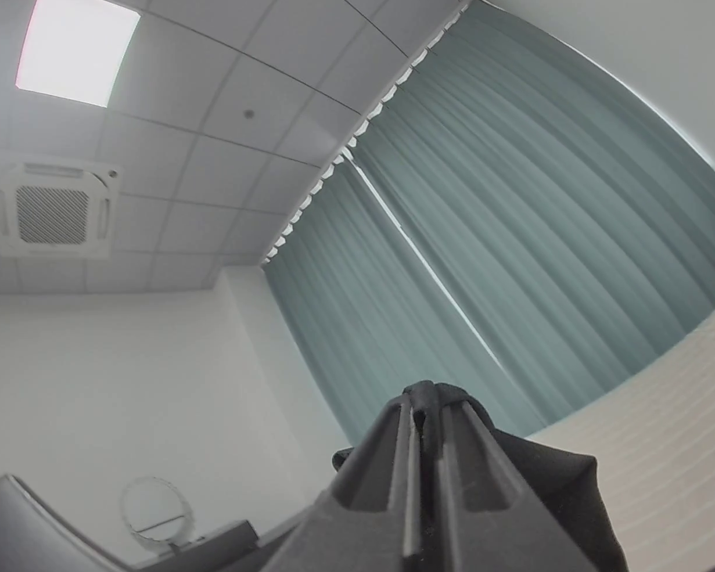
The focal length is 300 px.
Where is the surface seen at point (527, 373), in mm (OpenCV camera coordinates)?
(1000, 560, 1624)

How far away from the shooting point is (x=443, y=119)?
183.8cm

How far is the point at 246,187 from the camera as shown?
238.1cm

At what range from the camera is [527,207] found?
1.54 m

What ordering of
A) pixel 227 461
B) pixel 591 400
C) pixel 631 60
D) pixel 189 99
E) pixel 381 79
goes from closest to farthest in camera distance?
pixel 631 60, pixel 591 400, pixel 189 99, pixel 381 79, pixel 227 461

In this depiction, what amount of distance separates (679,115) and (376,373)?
8.584ft

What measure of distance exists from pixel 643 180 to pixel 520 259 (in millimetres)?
849

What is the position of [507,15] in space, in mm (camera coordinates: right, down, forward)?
(973, -1878, 1398)

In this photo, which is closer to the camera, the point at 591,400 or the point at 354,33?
the point at 591,400

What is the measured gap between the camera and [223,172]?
2139mm

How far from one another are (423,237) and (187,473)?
2538mm

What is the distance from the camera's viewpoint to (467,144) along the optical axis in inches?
68.69

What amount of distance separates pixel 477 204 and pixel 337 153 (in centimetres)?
138.9

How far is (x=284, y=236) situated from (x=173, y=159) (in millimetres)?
1411

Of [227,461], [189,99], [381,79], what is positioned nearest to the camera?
[189,99]

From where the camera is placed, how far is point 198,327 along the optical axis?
9.557 ft

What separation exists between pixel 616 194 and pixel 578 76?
30.49 inches

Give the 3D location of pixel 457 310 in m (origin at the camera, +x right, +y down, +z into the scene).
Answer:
(0.645, 0.170, 1.900)

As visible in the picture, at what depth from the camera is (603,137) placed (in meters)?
1.19

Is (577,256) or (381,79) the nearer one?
(577,256)

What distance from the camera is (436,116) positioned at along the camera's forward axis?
186.8 centimetres

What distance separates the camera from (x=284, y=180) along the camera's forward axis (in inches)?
98.91

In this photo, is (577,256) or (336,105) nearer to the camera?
(577,256)
